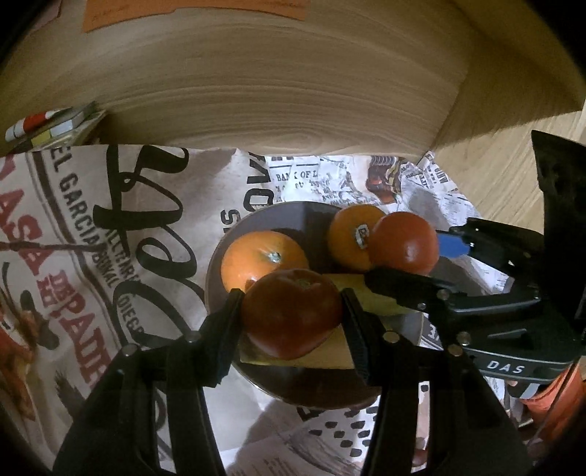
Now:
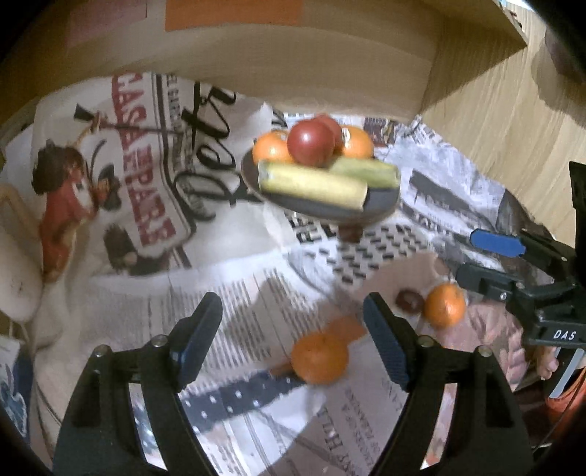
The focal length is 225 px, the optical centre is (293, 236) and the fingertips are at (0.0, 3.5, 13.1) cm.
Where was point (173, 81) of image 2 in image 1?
[65, 159]
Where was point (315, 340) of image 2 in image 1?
out of view
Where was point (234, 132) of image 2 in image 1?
[190, 207]
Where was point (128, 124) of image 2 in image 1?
[24, 241]
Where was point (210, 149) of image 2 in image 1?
[155, 244]
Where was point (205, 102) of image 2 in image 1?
[131, 182]
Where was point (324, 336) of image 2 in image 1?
out of view
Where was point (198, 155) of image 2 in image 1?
[139, 256]
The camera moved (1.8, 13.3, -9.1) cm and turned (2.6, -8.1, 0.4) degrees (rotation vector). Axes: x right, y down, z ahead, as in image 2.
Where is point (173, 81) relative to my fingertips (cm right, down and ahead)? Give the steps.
Match in image 1: (65, 159)
Lens distortion: too large to triangulate
Depth ≈ 17.8 cm
Right of the camera ≈ -13.2 cm
Down from the camera ≈ -17.1 cm
Offset = (right, down, depth) - fingertips = (-13.2, -17.1, 17.8) - (0.0, 3.5, 13.1) = (-13.2, -20.6, 4.7) cm
Between the fingers? no
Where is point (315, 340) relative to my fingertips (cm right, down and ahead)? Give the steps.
Match in image 1: out of view, so can't triangulate
Depth ≈ 11.9 cm
Right of the camera ≈ 1.3 cm
Down from the camera ≈ 6.0 cm
Offset = (right, down, depth) - fingertips = (1.3, 6.0, 11.9) - (0.0, 3.5, 13.1) = (1.3, 2.5, -1.2) cm
Between the fingers? no
